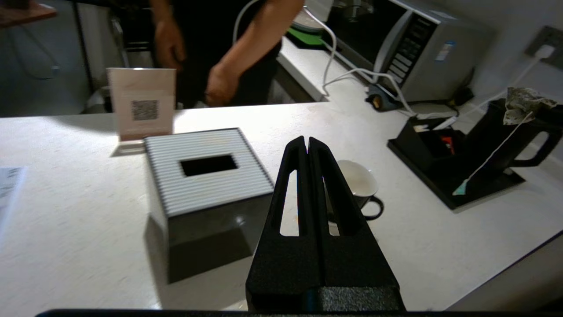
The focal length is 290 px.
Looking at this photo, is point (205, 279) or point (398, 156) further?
point (398, 156)

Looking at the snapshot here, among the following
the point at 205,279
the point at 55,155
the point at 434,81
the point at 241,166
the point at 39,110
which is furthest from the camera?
the point at 39,110

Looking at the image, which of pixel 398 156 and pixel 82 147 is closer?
pixel 82 147

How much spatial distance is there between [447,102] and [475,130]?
372 mm

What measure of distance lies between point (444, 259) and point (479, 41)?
0.76 meters

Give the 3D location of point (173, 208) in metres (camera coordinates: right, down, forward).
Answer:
(-0.111, 0.050, 0.289)

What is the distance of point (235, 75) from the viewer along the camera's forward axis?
0.77 meters

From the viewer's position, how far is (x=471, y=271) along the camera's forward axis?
536mm

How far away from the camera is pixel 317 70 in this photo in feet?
3.45

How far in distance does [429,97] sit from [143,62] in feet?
4.41

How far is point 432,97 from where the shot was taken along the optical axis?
1038 millimetres

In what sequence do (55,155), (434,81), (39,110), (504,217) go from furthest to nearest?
1. (39,110)
2. (434,81)
3. (504,217)
4. (55,155)

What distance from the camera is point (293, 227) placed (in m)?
0.51

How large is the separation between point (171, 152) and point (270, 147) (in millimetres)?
323

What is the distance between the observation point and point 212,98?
79.4cm

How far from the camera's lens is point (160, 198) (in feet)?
0.97

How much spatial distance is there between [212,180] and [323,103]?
610 mm

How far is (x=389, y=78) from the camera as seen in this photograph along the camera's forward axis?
95.5 centimetres

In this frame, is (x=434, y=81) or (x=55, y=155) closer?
(x=55, y=155)

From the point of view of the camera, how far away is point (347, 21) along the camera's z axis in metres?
1.11

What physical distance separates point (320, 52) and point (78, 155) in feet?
3.17

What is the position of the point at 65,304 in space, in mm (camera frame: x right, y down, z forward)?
(-261, 173, 339)

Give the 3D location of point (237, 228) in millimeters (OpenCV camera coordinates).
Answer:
(-58, 86, 360)
